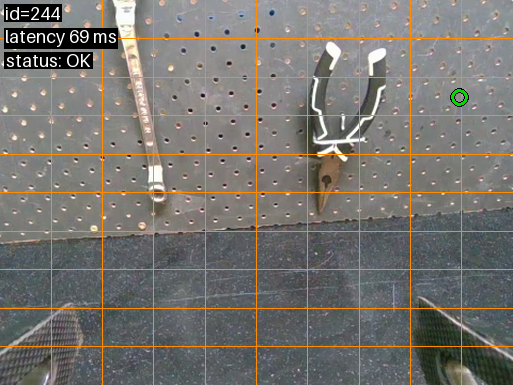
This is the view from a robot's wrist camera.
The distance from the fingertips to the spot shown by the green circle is 337 mm.
